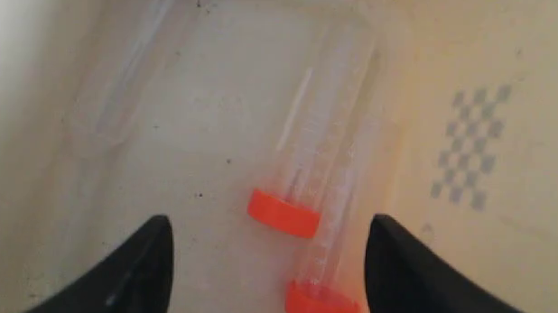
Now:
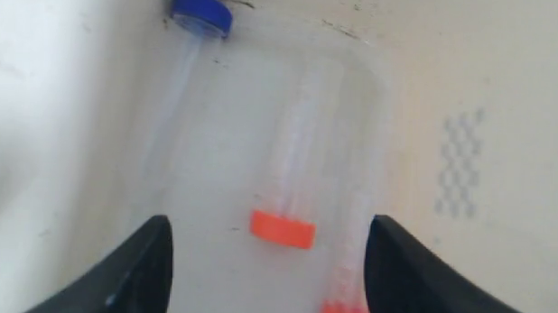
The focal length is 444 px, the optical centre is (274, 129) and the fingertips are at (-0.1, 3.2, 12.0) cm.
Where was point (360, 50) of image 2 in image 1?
[364, 7]
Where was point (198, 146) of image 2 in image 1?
[169, 101]
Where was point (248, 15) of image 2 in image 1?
out of view
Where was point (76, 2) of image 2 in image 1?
out of view
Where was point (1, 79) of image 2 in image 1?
out of view
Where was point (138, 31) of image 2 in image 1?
out of view
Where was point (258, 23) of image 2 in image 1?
out of view
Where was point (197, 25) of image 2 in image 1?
out of view
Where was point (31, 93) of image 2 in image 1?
out of view
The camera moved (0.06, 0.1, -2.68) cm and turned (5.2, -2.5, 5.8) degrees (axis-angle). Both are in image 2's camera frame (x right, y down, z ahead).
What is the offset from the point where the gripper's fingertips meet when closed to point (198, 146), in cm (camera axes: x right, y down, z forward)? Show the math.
Match in image 1: (169, 101)
Lens distortion: small
Without the rotation = (169, 101) rotated by (-5.2, 2.5, -5.8) degrees = (189, 151)
Parallax in x = 189 - 198 = -9 px, too small to triangulate
Depth by eye ≈ 25.6 cm
Right of the camera = (x - centre x) × depth / focal length = (198 - 274) × 25.6 / 444 = -4.4 cm
Down from the camera = (y - centre y) × depth / focal length = (146 - 129) × 25.6 / 444 = 1.0 cm
From the fingertips = (right, down, depth) - fingertips = (-4.4, 1.0, 25.6) - (-0.1, 3.2, 12.0) = (-4.3, -2.2, 13.6) cm
Would closing now pinch that exact spot? no
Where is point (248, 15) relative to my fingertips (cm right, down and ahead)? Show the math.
Match in image 1: out of view, so can't triangulate
Depth by eye ≈ 24.5 cm
Right of the camera = (x - centre x) × depth / focal length = (248 - 274) × 24.5 / 444 = -1.4 cm
Down from the camera = (y - centre y) × depth / focal length = (15 - 129) × 24.5 / 444 = -6.3 cm
From the fingertips = (right, down, depth) - fingertips = (-1.4, -6.3, 24.5) - (-0.1, 3.2, 12.0) = (-1.3, -9.5, 12.5) cm
Would closing now pinch that exact spot? no
